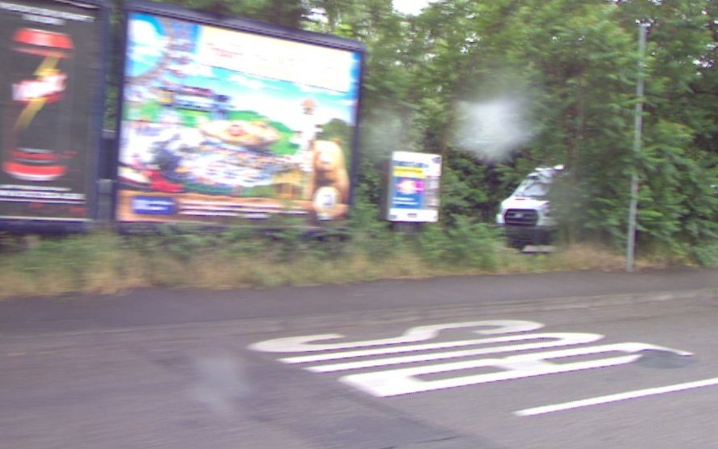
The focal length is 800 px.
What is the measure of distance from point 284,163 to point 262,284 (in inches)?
77.8

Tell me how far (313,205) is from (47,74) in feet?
13.9

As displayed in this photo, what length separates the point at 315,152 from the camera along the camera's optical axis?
11.5 meters

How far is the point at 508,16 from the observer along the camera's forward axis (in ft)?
41.6

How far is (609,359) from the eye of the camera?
306 inches

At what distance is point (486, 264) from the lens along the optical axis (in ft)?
42.4

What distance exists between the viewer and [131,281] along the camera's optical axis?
9263 millimetres

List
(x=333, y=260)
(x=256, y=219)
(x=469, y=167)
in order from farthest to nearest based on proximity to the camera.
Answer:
(x=469, y=167), (x=333, y=260), (x=256, y=219)

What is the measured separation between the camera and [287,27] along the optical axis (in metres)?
10.9

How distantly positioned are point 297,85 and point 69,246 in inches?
153

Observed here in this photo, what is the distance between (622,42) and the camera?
1410cm

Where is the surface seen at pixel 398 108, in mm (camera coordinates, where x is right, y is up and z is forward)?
(650, 1967, 14168)

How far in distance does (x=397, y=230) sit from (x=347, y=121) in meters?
1.78

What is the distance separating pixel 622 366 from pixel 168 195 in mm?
5603

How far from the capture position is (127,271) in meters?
9.44

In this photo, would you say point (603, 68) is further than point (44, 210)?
Yes

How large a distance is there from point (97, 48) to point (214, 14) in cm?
169

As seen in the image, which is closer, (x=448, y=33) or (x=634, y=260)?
(x=448, y=33)

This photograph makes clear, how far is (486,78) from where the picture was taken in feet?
50.4

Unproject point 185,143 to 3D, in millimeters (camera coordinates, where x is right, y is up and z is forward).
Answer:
(-2262, 1017, 10172)

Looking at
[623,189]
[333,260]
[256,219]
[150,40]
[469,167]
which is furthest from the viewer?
[469,167]

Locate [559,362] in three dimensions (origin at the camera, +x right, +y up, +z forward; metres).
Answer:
(1.74, -1.17, 7.49)

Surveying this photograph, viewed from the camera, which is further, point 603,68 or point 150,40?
point 603,68
